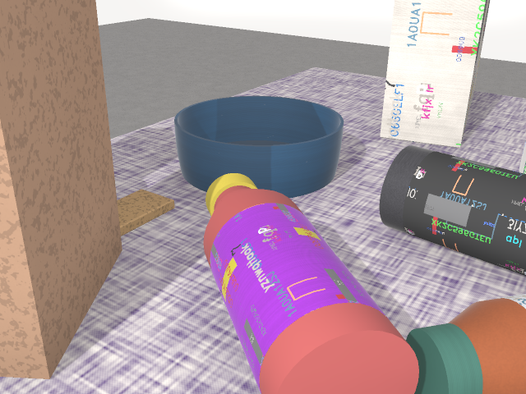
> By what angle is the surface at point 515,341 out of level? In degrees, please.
39
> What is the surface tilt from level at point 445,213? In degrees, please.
81
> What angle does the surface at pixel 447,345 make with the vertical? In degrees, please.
74
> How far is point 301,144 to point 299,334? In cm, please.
20.1
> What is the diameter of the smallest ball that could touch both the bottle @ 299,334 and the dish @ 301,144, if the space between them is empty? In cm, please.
4.4
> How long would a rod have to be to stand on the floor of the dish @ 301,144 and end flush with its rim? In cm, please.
3.7
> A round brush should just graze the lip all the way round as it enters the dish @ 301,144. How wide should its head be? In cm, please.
11.9
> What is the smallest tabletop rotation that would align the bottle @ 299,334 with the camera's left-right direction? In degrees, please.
73
